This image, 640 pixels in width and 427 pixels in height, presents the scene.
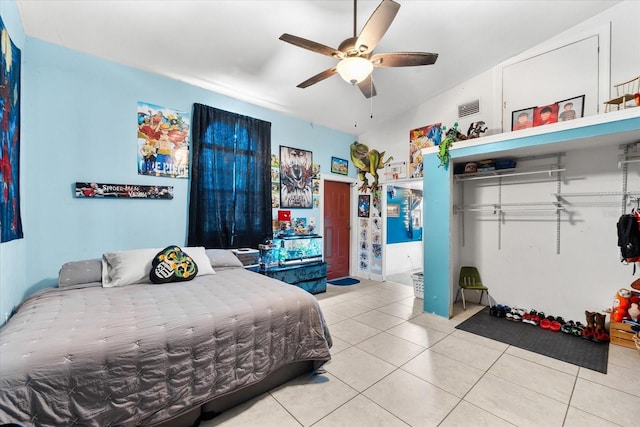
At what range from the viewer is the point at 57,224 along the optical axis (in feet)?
8.37

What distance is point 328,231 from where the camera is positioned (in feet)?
16.5

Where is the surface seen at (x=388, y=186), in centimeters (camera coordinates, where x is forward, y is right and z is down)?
(504, 130, -51)

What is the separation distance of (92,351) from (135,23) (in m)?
2.62

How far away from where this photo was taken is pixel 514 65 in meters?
3.34

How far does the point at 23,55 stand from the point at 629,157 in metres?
5.84

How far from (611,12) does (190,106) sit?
4.69 metres

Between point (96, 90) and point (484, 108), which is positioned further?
point (484, 108)

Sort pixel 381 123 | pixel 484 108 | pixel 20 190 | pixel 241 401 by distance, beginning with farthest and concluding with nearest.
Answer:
pixel 381 123
pixel 484 108
pixel 20 190
pixel 241 401

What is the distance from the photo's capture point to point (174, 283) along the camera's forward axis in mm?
2434

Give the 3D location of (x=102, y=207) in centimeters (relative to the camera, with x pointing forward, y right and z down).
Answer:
(276, -227, -6)

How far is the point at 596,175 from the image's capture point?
2.86m

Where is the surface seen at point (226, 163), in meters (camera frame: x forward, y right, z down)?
(3.61, -1.27, -0.68)

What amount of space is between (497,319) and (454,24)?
3.35 meters

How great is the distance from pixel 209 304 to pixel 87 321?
0.66m

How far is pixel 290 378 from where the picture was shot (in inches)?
80.9

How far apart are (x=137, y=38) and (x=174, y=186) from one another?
1.50 meters

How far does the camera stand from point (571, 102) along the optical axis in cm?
294

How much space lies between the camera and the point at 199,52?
9.02 ft

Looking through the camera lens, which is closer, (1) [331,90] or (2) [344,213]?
(1) [331,90]

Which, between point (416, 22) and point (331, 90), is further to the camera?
point (331, 90)

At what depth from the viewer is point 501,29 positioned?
9.32 feet

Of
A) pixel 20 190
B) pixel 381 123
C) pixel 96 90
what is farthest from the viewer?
pixel 381 123
